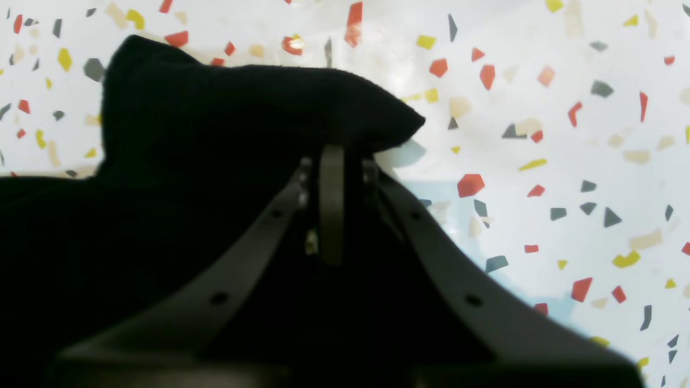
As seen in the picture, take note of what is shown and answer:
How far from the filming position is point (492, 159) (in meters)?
0.15

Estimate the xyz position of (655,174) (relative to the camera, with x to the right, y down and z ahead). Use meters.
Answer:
(0.153, -0.010, 0.144)

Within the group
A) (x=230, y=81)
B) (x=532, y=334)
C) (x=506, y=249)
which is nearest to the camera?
(x=532, y=334)

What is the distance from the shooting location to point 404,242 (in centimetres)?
8.0

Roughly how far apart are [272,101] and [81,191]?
11.3 cm

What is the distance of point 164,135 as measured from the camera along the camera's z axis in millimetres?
138

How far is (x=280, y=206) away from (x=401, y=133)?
0.06 meters

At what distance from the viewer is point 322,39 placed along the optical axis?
0.510ft

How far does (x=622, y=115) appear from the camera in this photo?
0.465 ft

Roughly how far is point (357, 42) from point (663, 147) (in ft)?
0.52

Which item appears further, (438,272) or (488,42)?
(488,42)

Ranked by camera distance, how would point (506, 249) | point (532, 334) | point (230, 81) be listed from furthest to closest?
point (506, 249), point (230, 81), point (532, 334)

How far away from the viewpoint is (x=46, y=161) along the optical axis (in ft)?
0.63

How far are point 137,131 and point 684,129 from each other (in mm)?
263

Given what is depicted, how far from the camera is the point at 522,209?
0.15 metres

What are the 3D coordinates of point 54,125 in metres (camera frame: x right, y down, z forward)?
(-0.186, -0.044, 0.186)

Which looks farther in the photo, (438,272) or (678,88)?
(678,88)

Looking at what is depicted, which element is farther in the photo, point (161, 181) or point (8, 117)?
point (8, 117)

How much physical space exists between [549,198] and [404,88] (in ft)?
0.31

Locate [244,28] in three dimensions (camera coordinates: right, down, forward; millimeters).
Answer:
(-55, -91, 160)

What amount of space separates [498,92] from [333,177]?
10.5 cm

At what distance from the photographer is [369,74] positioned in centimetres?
15.5

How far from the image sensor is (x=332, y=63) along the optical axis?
0.16 meters
